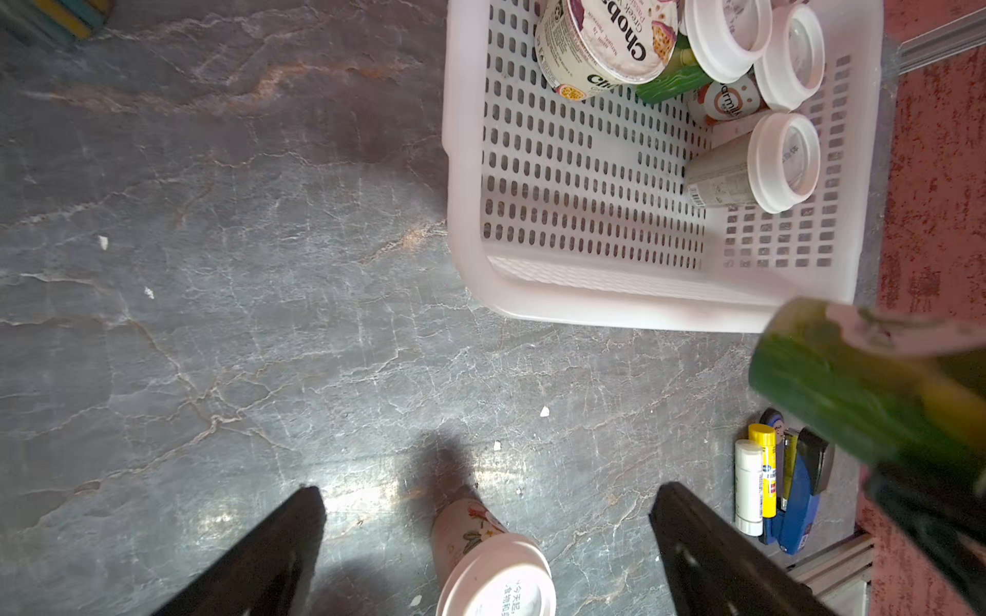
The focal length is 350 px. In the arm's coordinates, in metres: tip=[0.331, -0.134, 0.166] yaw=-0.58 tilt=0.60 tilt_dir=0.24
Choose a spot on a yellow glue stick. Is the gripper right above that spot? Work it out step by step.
Yellow glue stick: pixel (761, 432)
Where the gripper would land: (392, 375)
Error right in the image ≈ 0.406 m
Error up in the image ≈ -0.100 m
Image right, in the arm's axes = (cos(yaw), sin(yaw)) = (cos(-0.58), sin(-0.58)) = (0.836, -0.548)
Image up, in the arm's axes = (-sin(yaw), cos(yaw)) = (0.548, 0.836)
Move = error right * image right + error up * image up = 0.406 * (0.836, -0.548) + (-0.100) * (0.548, 0.836) = (0.285, -0.306) m
New position = tip + move = (0.331, -0.134) + (0.285, -0.306) = (0.616, -0.440) m
Length of the move = sqrt(0.285^2 + (-0.306)^2) = 0.418 m
Lined up (within 0.02 m)? 0.418 >= 0.02, so no
